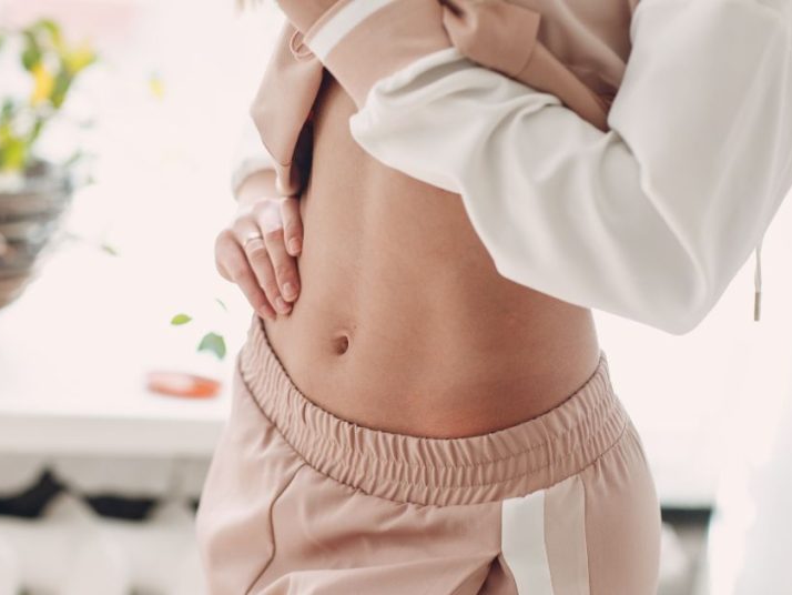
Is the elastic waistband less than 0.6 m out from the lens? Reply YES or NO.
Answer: NO
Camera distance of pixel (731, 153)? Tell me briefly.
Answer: Approximately 1.18 m.
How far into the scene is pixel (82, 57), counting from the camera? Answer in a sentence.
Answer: Pixel (82, 57) sits about 1.96 m away.
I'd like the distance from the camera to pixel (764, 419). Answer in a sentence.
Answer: It's about 1.66 m away.
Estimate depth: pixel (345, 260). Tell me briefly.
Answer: Depth: 1.39 m.
